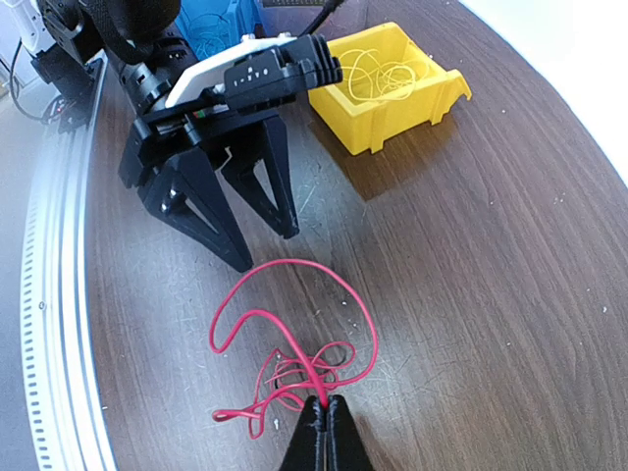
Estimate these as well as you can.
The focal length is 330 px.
[request] For the log: distance between the surface at (x=422, y=190) and the surface at (x=245, y=62)? Answer in cm. Just the number.
[reply] 25.0
[request] The surface at (x=531, y=249) to the surface at (x=190, y=163), how far? Answer in cm. Just the number.
[reply] 32.5
[request] How far are the surface at (x=492, y=183) and the surface at (x=512, y=130) from each other? Answer in cm. Just the number.
[reply] 10.0
[request] Give me the range from the camera to the surface at (x=245, y=62). Answer in cm. Just the number.
[reply] 13.4
[request] If I'm looking through this camera, how far away is the surface at (x=531, y=249)? Answer in cm. Just the number.
[reply] 30.1
[request] Depth reading at the surface at (x=422, y=190)? Answer in cm. Just the number.
[reply] 33.8
[request] In this image, is the surface at (x=190, y=163) over 7 cm away from the camera?
[reply] yes
[request] What's the z-distance of the surface at (x=526, y=425) from the camera? Answer in cm. Just the number.
[reply] 23.1
